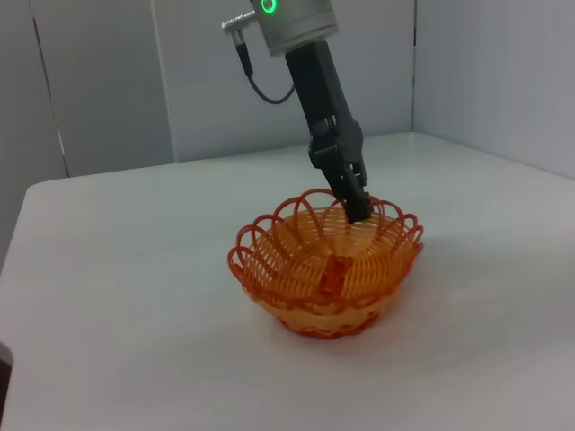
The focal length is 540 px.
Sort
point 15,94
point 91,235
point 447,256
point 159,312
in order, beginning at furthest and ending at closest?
point 15,94
point 91,235
point 447,256
point 159,312

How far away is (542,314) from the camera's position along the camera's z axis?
0.359 metres

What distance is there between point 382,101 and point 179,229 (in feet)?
1.563

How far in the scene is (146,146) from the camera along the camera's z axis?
3.657 ft

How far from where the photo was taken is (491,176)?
0.648m

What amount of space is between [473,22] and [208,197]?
426 millimetres

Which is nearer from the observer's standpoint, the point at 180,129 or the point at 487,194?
the point at 487,194

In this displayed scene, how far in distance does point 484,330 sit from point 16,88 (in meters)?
0.969

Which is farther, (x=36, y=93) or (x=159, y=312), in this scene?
(x=36, y=93)

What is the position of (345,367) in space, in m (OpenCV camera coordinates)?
(0.030, 0.088, 0.318)

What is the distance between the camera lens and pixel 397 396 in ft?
0.957

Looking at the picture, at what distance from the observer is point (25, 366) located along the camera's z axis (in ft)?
1.109

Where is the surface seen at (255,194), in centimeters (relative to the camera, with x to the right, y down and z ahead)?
(-4.4, -2.7, 63.9)

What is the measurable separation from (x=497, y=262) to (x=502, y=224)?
0.276 ft

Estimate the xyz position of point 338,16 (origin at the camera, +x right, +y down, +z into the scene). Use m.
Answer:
(0.068, -0.302, 0.824)

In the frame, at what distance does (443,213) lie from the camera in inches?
21.43

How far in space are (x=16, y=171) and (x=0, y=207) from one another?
8.2cm

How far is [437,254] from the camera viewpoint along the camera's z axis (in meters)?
0.454

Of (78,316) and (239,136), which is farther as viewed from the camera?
(239,136)

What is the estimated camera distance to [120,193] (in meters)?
0.674

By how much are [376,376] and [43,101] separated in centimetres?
94.2

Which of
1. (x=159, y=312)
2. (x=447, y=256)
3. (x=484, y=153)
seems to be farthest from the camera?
(x=484, y=153)

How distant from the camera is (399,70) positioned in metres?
0.881
